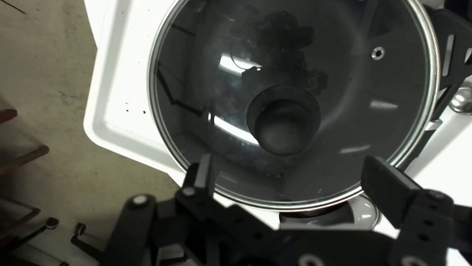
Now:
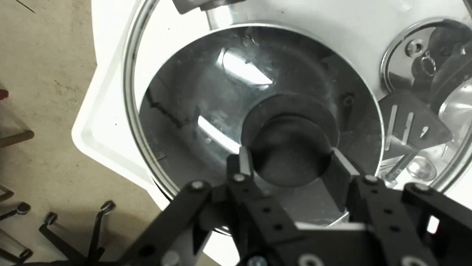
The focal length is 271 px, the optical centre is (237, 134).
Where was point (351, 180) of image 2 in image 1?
on the gripper
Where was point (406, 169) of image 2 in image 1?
[449, 105]
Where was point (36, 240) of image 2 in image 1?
[70, 252]
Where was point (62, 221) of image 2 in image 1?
[90, 230]
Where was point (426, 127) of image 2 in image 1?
[470, 49]
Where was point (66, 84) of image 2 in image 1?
[71, 93]
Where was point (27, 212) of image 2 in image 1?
[56, 226]
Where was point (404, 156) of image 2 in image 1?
[446, 89]
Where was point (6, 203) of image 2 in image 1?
[35, 221]
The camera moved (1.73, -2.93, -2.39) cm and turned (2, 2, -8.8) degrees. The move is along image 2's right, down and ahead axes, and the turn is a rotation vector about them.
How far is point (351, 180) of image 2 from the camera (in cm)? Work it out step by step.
Same point in image 1: it moves with the camera, so can't triangulate
Estimated depth ≈ 13.0 cm
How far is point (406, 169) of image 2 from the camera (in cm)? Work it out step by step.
Same point in image 1: (449, 105)
Lens distortion: small
Without the rotation = (449, 105) rotated by (-2, -2, 8.8) degrees = (435, 146)
Disparity in x = 435 - 406 = 29 px
Pixels from centre = 435 - 237 = 198 px
Depth = (focal length × move right - pixels from centre × move ahead) / disparity = (271 × 1.73 - 198 × (-2.39)) / 29 = (468.83 - (-473.22)) / 29 = 942.05 / 29 = 32.5 cm
